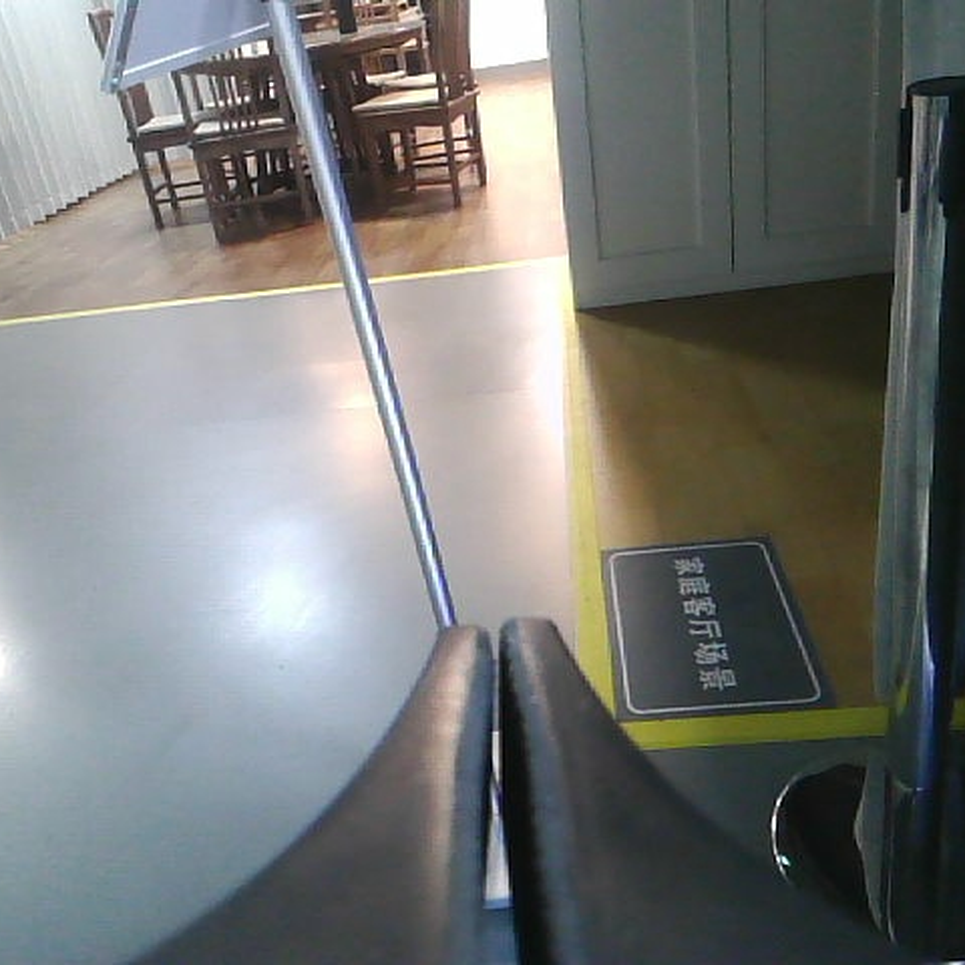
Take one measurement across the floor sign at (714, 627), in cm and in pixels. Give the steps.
Actual size ≈ 28.9 cm
Edge pixels: (611, 637), (797, 620)
Size in the image = sqrt((797 - 611)^2 + (637 - 620)^2) = 187 px
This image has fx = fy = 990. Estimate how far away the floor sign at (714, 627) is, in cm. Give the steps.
Depth = focal length * actual size / size in the image = 990 * 28.9 / 187 = 153.0 cm
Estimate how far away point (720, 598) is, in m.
1.621
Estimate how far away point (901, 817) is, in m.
1.077
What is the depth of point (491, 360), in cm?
270.1
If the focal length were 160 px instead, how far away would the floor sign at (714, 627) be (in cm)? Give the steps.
Depth = focal length * actual size / size in the image = 160 * 28.9 / 187 = 24.7 cm
